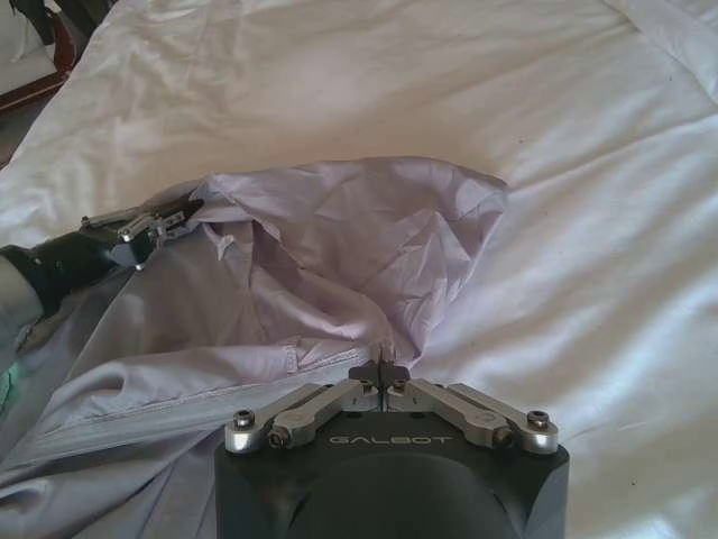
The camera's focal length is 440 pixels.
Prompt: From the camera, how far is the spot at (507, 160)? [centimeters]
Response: Roughly 40.5 cm.

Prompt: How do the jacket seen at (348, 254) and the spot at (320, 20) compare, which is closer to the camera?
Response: The jacket seen at (348, 254).

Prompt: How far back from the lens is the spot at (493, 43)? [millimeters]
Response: Roughly 543 mm.

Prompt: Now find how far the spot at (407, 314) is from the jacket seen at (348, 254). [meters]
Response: Roughly 0.082 m.

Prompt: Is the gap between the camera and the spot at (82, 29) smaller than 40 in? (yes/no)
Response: No.

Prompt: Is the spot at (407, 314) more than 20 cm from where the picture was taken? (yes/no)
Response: Yes.

